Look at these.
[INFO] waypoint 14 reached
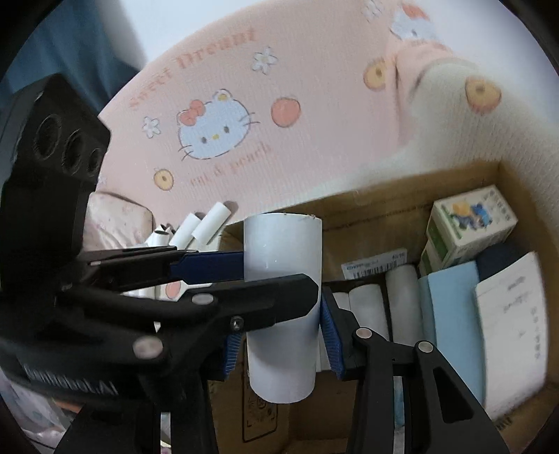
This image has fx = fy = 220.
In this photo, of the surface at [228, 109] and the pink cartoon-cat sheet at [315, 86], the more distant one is the surface at [228, 109].
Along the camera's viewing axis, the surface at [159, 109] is 39.5 cm out.
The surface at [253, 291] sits 7.8 cm from the camera.
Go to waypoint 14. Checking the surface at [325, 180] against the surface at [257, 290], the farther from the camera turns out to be the surface at [325, 180].
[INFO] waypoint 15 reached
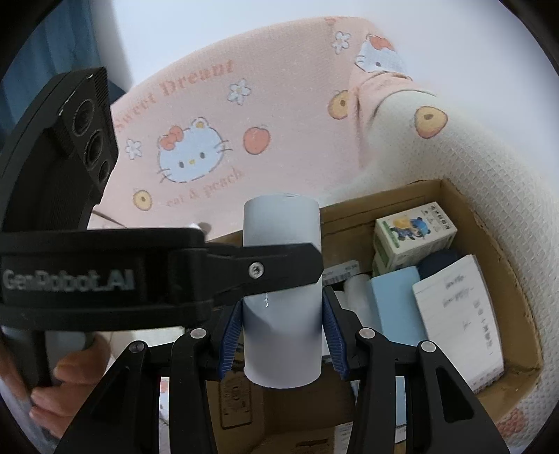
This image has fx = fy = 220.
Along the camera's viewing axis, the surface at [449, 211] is 21.1 cm out.
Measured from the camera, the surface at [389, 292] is 18.7 cm away.
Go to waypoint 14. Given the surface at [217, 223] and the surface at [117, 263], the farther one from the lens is the surface at [217, 223].
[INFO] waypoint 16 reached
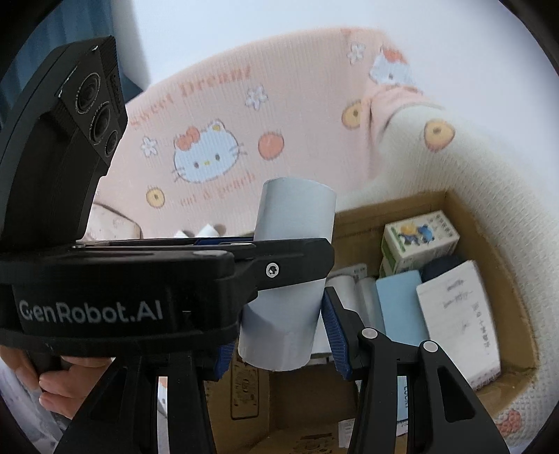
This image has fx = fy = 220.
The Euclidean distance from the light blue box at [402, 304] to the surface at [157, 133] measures 61.2 cm.
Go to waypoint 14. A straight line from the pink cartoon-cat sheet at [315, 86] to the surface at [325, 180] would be 20.4 cm long.
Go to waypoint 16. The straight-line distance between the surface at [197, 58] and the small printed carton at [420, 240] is 58.2 cm.
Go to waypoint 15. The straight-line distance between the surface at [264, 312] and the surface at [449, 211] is 25.8 cm.
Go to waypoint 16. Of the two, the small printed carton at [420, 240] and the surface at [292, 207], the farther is the small printed carton at [420, 240].
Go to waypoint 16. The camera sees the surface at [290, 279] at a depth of 8.5 cm.
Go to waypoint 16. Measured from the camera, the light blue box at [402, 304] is 17.8 cm away.
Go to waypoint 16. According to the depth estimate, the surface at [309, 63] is 35.6 cm from the camera.
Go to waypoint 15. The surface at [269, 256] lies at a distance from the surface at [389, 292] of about 16.1 cm.
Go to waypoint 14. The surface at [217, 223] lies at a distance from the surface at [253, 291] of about 44.8 cm.
